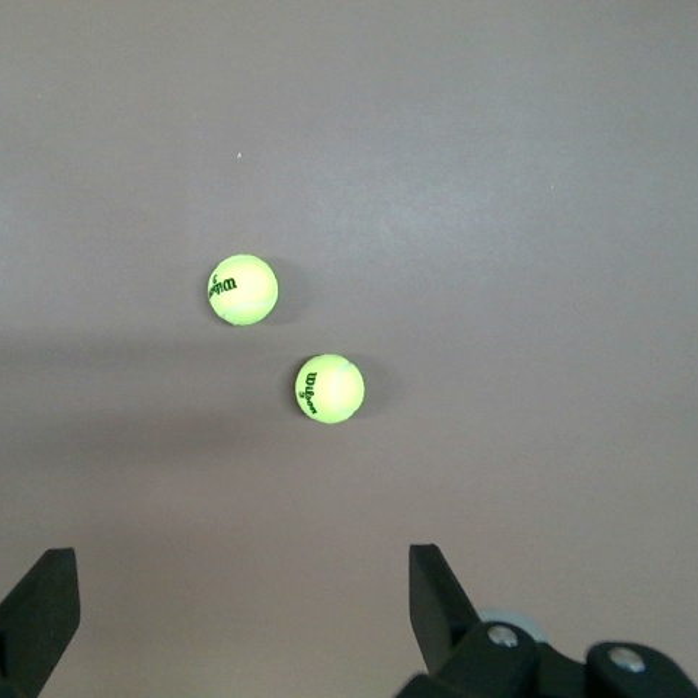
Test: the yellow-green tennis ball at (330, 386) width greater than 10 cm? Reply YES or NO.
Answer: NO
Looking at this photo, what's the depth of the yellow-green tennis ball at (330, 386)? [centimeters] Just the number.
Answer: 53.6
